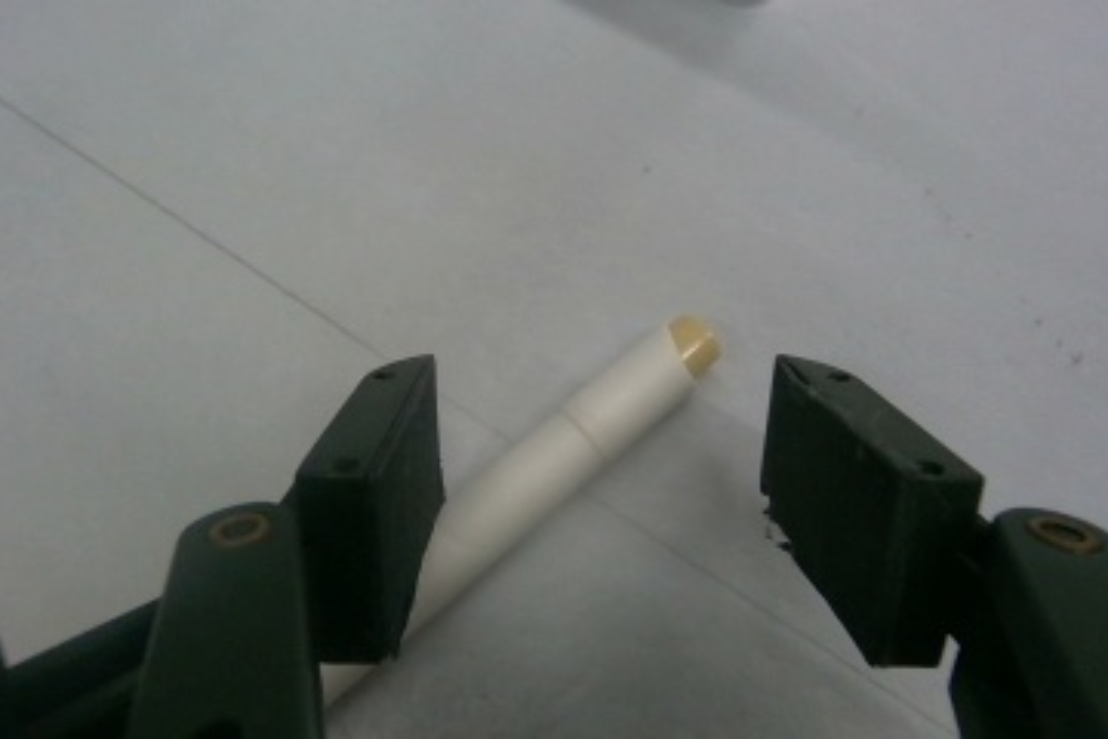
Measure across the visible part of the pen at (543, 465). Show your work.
Actual size ≈ 1.3 cm
Opposite edges: (523, 441), (571, 497)
Size in pixels = √((571 - 523)² + (497 - 441)²) = 74 px
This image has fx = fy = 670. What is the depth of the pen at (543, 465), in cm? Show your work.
Distance = focal length · actual size / size in pixels = 670 · 1.3 / 74 = 11.8 cm
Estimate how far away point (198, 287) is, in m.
0.129
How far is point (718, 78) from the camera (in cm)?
13.9
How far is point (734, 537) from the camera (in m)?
0.116
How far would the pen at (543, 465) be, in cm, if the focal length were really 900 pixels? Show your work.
Distance = focal length · actual size / size in pixels = 900 · 1.3 / 74 = 15.8 cm
